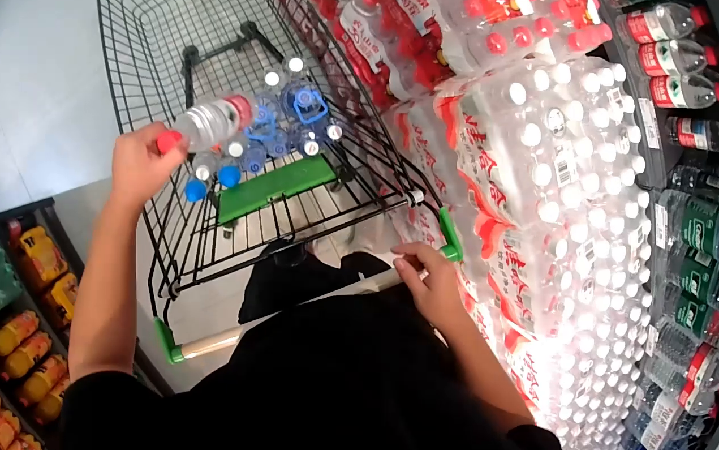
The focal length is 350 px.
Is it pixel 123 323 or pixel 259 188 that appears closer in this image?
pixel 123 323

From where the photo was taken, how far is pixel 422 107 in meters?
0.697

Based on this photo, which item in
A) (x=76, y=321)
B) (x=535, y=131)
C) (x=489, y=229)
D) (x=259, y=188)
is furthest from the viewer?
(x=259, y=188)

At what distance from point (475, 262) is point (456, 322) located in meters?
0.367

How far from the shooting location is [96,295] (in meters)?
0.298

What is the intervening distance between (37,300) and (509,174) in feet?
5.238

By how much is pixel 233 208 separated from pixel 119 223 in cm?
38.2

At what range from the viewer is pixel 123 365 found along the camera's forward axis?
314mm

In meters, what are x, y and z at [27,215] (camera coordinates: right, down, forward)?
(-1.399, -0.079, 0.980)

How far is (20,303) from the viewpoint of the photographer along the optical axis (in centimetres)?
78.9

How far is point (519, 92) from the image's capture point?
0.435 metres

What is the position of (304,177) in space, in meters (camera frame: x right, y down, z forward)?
(-0.116, -0.102, 0.738)

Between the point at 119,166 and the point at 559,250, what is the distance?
63.9 cm

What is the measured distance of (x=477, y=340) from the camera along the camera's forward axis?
0.437 meters

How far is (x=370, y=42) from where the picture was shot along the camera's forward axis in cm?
65.8

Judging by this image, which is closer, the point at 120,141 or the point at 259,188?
the point at 120,141

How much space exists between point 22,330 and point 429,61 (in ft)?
4.534

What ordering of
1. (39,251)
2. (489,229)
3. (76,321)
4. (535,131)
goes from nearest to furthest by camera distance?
(76,321), (535,131), (489,229), (39,251)

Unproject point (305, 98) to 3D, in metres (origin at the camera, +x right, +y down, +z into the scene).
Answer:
(-0.106, -0.274, 0.712)

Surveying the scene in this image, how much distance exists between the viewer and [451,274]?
1.431ft

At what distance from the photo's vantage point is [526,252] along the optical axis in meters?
0.567

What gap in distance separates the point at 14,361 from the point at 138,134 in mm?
1033
